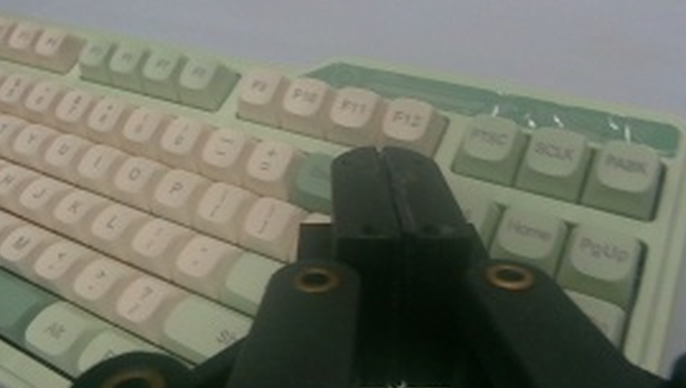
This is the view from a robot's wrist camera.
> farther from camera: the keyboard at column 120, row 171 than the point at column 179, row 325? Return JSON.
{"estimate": true}
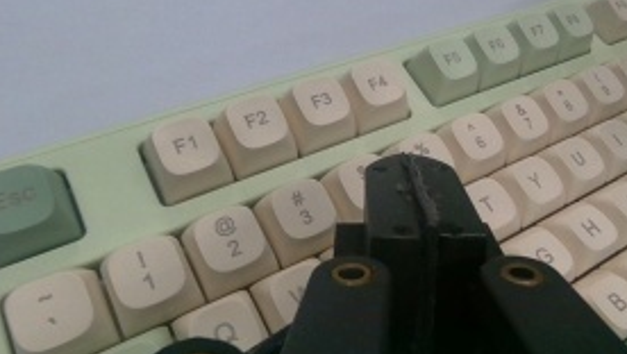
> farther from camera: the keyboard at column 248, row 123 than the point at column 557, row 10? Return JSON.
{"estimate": false}
